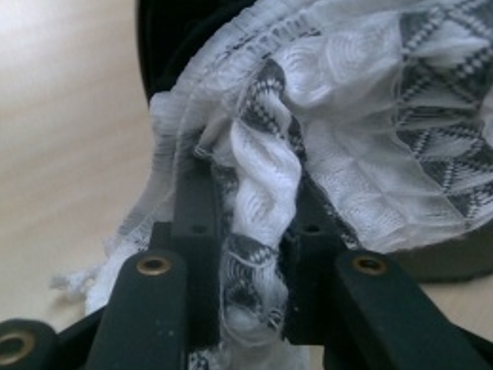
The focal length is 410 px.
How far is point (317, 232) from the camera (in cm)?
7.9
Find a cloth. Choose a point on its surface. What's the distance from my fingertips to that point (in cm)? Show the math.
Where the fingertips would meet: pixel (234, 202), depth ~ 11.4 cm
Cloth: pixel (370, 84), depth ~ 8.0 cm
Ahead = object depth - fingertip depth = 8.0 - 11.4 = -3.4 cm
Right of the fingertips ~ 2.4 cm
Down from the fingertips ~ -2.5 cm
Total distance = sqrt(ahead**2 + right**2 + down**2) = sqrt((-3.4)**2 + 2.4**2 + (-2.5)**2) = 4.9 cm
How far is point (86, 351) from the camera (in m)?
0.07
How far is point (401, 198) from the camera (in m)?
0.09
